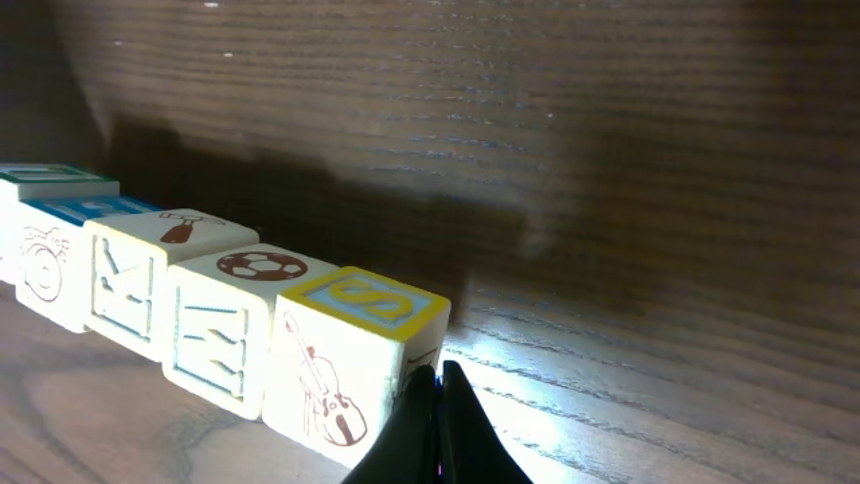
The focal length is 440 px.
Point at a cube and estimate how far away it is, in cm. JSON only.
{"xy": [359, 324], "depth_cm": 8.2}
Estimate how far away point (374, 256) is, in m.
0.14
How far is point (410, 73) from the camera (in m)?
0.12
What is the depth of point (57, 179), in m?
0.14
